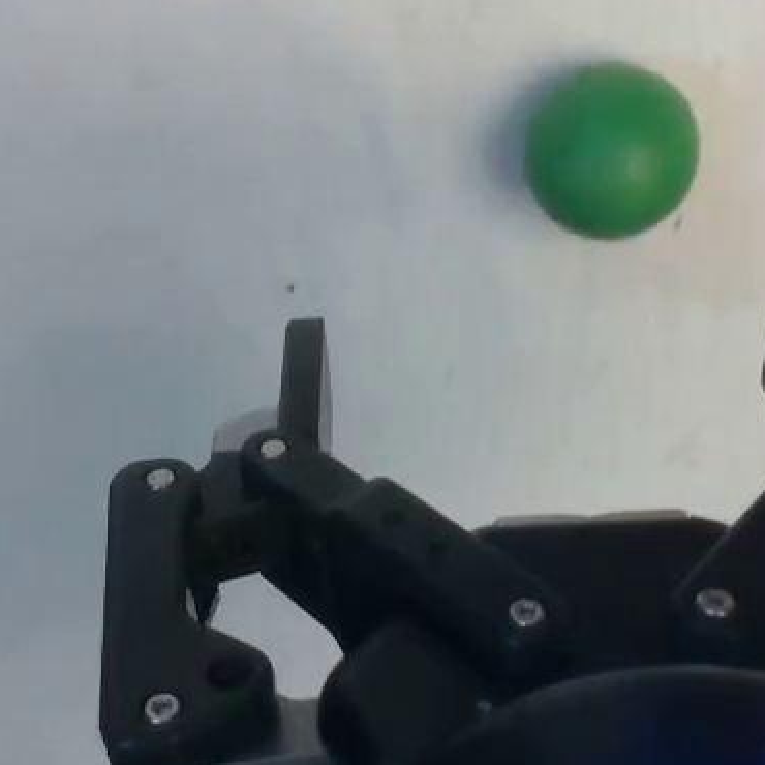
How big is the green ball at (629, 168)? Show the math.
Actual size ≈ 4.1 cm
Edge pixels: (554, 93), (671, 209)
Apparent size = sqrt((671 - 554)^2 + (209 - 93)^2) = 165 px
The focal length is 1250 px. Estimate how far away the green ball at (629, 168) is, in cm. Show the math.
Depth = focal length * actual size / apparent size = 1250 * 4.1 / 165 = 31.1 cm
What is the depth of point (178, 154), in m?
0.35
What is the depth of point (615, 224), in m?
0.32
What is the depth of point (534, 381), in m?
0.40
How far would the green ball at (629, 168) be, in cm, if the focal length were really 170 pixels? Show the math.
Depth = focal length * actual size / apparent size = 170 * 4.1 / 165 = 4.2 cm
